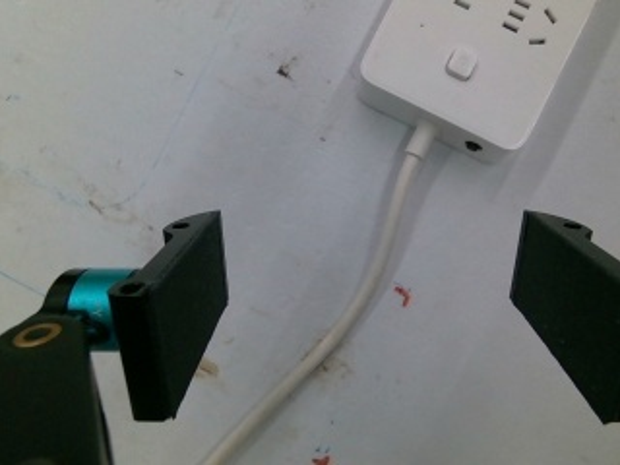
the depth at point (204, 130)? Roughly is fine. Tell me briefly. Estimated at 231 mm.
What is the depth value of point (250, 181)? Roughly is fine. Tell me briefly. Estimated at 228 mm.
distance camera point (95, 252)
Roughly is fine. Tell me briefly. Around 234 mm.
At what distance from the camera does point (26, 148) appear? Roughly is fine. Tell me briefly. Roughly 240 mm.
